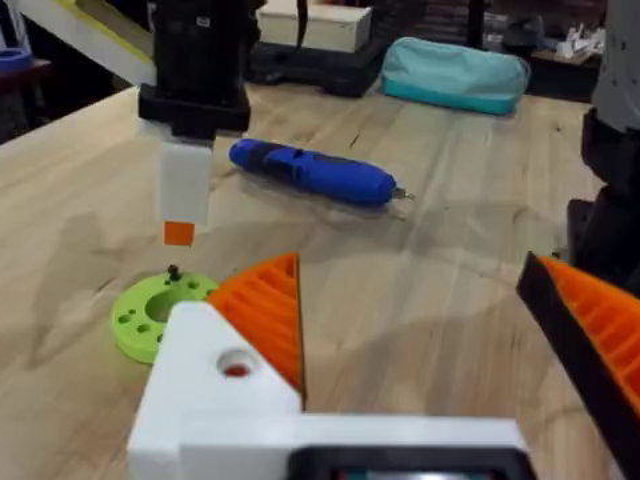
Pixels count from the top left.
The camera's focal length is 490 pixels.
> Is pixel x=366, y=267 less than 200 millimeters out from the lens?
No.
> Where in the image do you see the screwdriver, and how far from the camera (in mm)?
x=315, y=170, 544 millimeters
